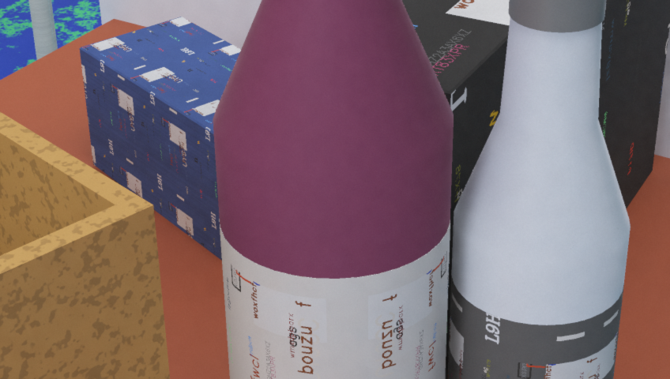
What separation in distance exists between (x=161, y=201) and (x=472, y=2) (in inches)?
10.30

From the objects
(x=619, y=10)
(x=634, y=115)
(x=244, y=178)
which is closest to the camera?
(x=244, y=178)

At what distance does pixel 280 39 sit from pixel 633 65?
32.3 centimetres

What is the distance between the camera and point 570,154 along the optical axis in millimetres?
433

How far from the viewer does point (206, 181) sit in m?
0.680

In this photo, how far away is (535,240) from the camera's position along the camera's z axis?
17.25 inches

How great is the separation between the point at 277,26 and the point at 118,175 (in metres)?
0.381

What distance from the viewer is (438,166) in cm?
41.5

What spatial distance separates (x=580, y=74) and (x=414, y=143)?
6.0 cm

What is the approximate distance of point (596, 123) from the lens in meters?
0.440

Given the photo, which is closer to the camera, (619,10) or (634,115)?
(619,10)

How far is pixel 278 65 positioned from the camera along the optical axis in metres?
0.397

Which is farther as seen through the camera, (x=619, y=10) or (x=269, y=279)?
(x=619, y=10)

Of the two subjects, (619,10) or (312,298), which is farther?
(619,10)

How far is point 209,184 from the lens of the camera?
678 millimetres

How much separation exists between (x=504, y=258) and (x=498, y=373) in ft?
0.153

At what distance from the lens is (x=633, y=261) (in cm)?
69.0

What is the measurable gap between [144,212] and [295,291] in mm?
52

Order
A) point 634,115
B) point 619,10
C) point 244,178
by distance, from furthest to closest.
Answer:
point 634,115
point 619,10
point 244,178

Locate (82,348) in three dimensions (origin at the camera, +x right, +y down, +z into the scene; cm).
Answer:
(-7.7, 4.9, 41.6)

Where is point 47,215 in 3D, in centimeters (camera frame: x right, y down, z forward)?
(-9.6, 0.9, 45.3)

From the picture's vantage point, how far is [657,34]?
0.704 m

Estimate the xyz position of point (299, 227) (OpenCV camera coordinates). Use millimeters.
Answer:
(-11, 11, 406)
